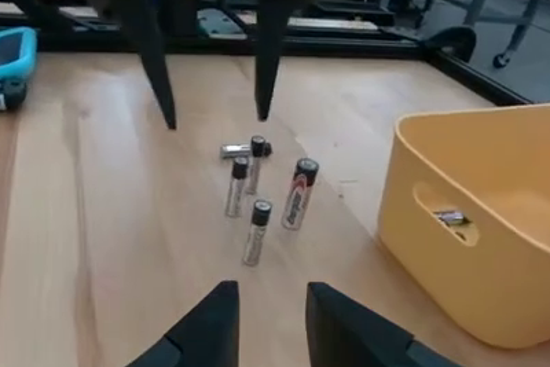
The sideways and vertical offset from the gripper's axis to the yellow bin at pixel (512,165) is 21.0 cm to the right and 2.8 cm down.
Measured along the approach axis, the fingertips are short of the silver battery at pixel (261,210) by 13.6 cm.
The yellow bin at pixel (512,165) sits 34.8 cm from the camera.
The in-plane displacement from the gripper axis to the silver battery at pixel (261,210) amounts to 0.6 cm to the right and 2.7 cm down.
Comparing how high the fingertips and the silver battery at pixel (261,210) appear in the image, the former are lower.
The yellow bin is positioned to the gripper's right.
